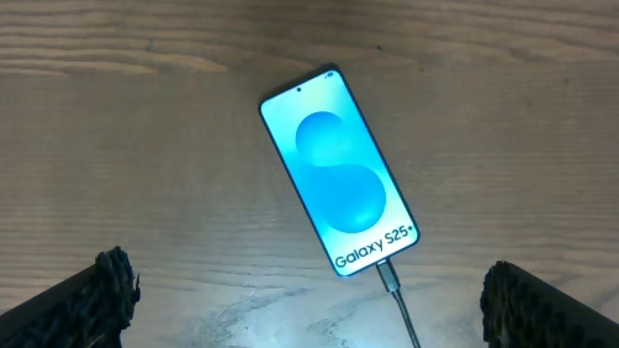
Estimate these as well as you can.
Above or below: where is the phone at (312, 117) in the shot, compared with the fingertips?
above
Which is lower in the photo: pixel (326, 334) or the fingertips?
pixel (326, 334)
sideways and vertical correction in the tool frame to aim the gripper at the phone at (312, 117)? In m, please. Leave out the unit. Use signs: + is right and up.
[0.003, -0.053]
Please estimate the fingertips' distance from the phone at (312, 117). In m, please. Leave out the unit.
0.238
